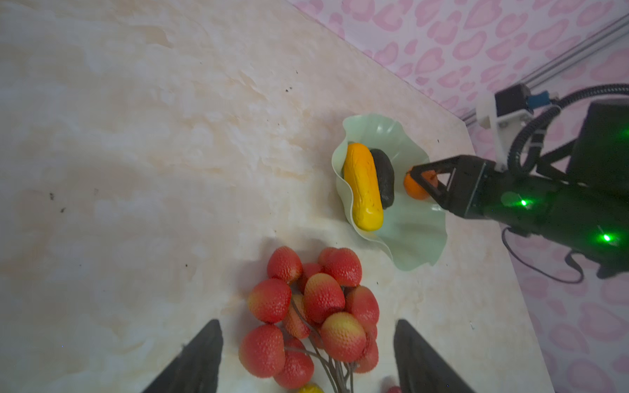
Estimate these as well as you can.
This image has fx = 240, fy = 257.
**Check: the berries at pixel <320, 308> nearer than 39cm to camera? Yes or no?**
Yes

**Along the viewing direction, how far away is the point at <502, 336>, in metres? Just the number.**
0.488

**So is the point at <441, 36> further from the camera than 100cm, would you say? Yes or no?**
No

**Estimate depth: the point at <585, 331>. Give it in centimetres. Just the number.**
56.0

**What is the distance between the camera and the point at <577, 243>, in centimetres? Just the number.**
21.7

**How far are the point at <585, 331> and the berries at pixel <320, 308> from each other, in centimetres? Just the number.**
73.0

